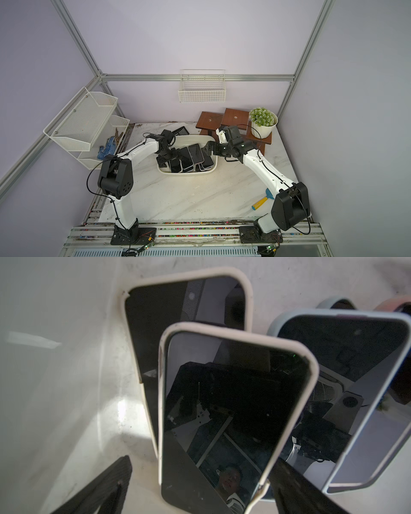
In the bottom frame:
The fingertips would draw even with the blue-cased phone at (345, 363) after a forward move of 1.4 centimetres.
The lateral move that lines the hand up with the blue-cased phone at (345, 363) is 7.9 centimetres right.
